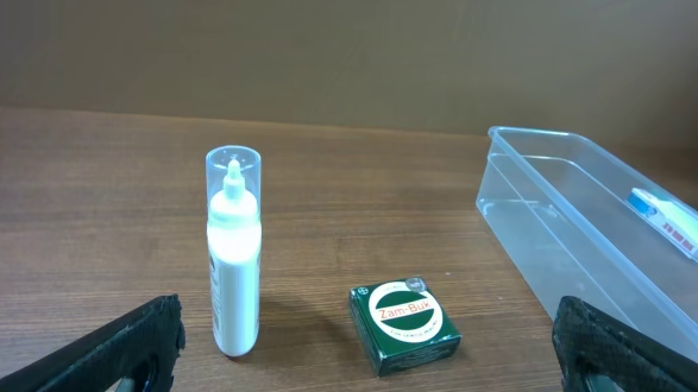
Question: In the wrist camera image, what side-to-side and up-down translation aligns the tool tip with the green Zam-Buk box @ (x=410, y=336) (inches)?
Answer: right 1.1; down 5.7

Question: Determine whether the white calamine lotion bottle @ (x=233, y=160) is within 10 inches of the end-effector fingertips. Yes or no?
Answer: yes

Question: What forward advance puts the fingertips level with the green Zam-Buk box (inches)? Leave out the unit.
Answer: 4.8

